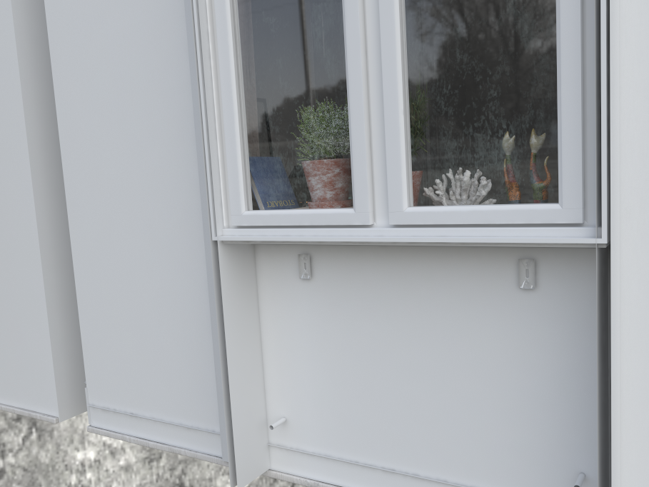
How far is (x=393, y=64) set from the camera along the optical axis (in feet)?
5.11

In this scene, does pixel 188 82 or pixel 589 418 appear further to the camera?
pixel 188 82

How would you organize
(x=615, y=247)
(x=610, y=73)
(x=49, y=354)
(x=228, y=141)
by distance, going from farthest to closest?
(x=49, y=354), (x=228, y=141), (x=615, y=247), (x=610, y=73)

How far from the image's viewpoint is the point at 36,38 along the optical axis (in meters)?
2.61

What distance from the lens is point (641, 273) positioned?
1.43 meters

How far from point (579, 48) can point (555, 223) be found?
0.37m

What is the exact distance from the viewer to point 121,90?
2255mm

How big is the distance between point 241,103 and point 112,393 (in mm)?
1336

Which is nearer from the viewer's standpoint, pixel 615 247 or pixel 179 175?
pixel 615 247

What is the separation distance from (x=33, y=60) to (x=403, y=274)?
1.84 metres

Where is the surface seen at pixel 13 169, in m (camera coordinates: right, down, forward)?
(-1.30, -0.31, 2.65)

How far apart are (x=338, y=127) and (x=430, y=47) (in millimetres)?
314

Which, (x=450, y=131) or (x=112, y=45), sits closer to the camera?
(x=450, y=131)

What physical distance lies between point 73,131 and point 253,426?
1306mm

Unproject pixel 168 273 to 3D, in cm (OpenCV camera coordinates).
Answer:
(-56, 11, 225)

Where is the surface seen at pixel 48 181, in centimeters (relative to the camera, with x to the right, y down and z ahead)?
(-115, -26, 266)

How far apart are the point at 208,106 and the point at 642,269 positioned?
1.22 metres

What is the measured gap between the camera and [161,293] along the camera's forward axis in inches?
89.9

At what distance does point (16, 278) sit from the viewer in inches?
108

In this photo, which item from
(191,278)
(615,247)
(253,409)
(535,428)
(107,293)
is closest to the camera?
(615,247)

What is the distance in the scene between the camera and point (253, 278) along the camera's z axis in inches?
79.8

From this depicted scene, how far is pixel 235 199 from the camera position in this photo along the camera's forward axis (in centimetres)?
187

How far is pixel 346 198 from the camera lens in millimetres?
1701
